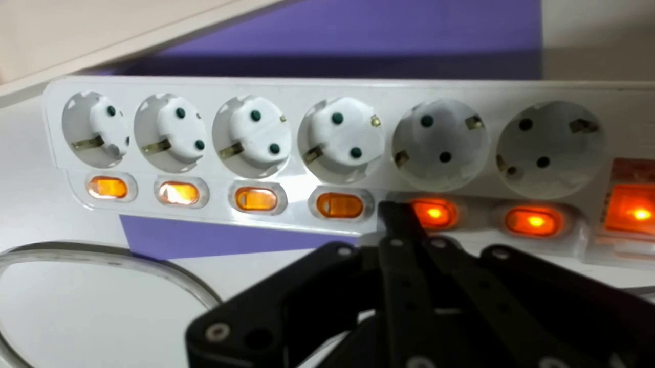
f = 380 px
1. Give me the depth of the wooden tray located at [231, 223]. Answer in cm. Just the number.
Not in view.
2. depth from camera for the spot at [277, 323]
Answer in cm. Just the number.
9.1
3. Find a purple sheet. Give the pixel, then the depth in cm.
[389, 30], 18.2 cm
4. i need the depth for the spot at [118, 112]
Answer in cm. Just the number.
19.9
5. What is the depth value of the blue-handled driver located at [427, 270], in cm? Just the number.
No blue-handled driver visible.
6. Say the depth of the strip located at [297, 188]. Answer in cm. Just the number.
17.3
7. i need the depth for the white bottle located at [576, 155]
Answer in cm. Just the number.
Can't see any white bottle.
